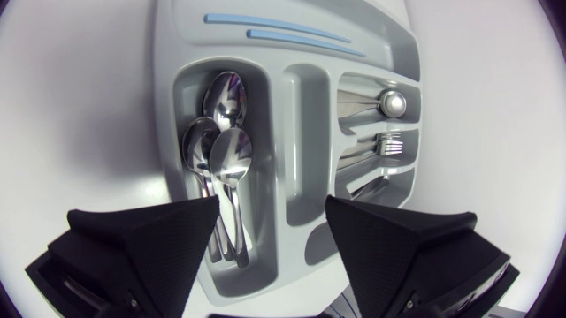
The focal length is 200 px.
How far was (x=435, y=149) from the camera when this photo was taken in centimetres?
41.7

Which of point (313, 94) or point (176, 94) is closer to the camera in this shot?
point (176, 94)

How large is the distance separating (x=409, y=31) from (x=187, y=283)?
1.186ft

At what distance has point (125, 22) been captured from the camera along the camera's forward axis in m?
0.09

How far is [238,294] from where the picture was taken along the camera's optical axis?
0.15 meters

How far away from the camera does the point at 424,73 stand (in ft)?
1.27

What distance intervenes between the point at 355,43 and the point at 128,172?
0.28 m

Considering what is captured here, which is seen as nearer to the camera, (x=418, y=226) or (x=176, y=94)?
(x=418, y=226)

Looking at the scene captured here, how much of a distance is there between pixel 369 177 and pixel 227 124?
0.20 m

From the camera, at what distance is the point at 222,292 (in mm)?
140

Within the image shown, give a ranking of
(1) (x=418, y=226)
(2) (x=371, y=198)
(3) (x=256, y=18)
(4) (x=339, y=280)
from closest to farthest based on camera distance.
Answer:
(1) (x=418, y=226) < (3) (x=256, y=18) < (2) (x=371, y=198) < (4) (x=339, y=280)

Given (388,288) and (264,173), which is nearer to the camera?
(388,288)

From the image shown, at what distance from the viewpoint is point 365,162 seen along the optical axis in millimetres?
265

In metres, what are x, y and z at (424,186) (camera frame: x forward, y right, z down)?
(0.466, 0.438, 0.112)

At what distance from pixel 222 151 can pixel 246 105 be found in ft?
0.12

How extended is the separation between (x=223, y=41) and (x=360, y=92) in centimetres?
18.4

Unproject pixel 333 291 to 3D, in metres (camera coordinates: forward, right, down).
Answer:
(0.334, 0.125, 0.304)

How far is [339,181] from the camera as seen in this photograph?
0.22 meters

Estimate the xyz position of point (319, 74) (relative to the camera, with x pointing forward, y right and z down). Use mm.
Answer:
(141, 33, -56)

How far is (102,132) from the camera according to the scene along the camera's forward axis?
0.315 feet

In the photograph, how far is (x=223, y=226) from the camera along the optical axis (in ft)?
0.51

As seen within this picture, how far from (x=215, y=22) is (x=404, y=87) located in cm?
27.6

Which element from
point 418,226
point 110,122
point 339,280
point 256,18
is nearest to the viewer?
point 418,226
